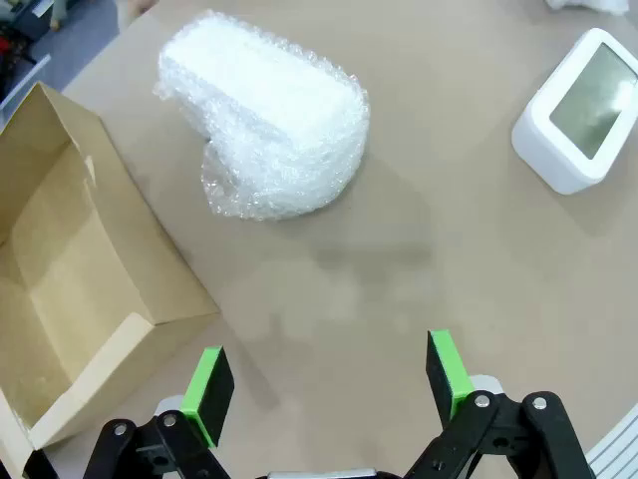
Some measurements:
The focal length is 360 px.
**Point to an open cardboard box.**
(70,270)

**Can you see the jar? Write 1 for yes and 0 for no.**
0

